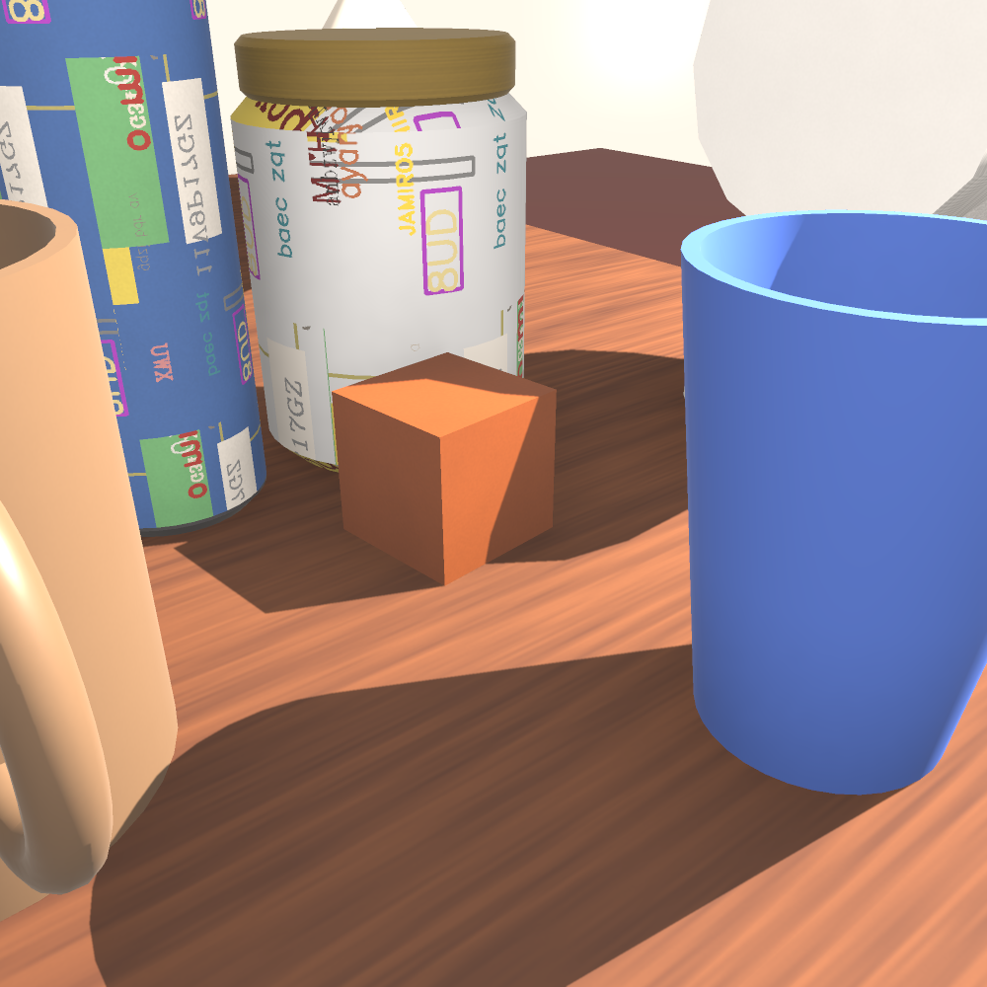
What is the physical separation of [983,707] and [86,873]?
0.167 meters

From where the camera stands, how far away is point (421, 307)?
0.256 m

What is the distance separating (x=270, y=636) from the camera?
0.216 metres

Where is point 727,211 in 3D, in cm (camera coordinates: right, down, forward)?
(109.1, -131.1, 447.2)

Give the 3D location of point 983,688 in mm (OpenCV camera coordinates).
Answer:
(102, 40, 199)

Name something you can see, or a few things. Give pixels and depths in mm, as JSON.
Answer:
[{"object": "block", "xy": [445, 463], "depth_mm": 219}]

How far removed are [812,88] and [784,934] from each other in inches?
8.10

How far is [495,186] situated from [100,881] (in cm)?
18.7

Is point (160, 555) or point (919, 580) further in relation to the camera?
point (160, 555)

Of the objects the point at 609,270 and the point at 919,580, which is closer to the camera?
the point at 919,580

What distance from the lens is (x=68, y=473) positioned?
0.140 m

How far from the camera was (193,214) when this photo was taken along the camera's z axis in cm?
22.3

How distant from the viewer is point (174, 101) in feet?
0.692

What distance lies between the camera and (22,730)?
10.2 centimetres

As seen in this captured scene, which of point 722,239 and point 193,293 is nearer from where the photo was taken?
point 722,239

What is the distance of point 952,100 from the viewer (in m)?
0.227

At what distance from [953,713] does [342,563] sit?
14.2 cm

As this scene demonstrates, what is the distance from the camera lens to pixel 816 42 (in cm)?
24.7
